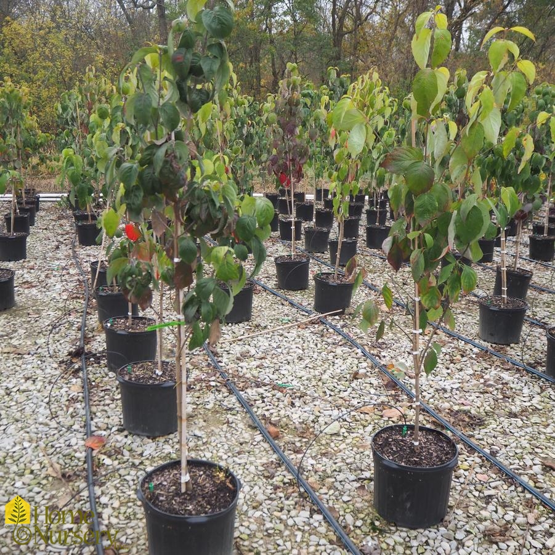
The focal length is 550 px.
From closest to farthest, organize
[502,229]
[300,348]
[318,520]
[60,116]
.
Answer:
1. [318,520]
2. [502,229]
3. [300,348]
4. [60,116]

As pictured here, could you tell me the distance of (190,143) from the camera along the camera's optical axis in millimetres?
1876

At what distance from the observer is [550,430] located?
2.92 m

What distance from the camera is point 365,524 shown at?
2.22m

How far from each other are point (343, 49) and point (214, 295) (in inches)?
802

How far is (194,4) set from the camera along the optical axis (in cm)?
163

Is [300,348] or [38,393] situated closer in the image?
[38,393]

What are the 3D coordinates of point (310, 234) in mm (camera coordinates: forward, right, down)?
(6773, 404, -527)

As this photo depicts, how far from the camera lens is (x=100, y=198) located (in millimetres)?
8484

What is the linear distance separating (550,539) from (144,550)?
1.56 meters

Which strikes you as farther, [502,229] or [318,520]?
[502,229]

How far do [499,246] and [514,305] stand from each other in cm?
365

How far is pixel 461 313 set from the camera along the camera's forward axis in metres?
4.77

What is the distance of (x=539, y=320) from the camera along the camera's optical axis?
182 inches

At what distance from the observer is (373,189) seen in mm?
6887

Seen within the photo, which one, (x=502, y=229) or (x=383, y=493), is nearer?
(x=383, y=493)

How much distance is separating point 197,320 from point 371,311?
73 centimetres

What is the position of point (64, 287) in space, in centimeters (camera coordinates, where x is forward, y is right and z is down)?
(526, -204, 9)

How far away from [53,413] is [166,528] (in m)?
1.43

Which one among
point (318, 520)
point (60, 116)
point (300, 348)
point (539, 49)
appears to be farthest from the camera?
point (539, 49)

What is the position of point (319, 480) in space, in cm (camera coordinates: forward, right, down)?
(248, 19, 92)

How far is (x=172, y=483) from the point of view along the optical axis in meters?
2.04

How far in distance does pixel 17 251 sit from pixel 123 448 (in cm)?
430
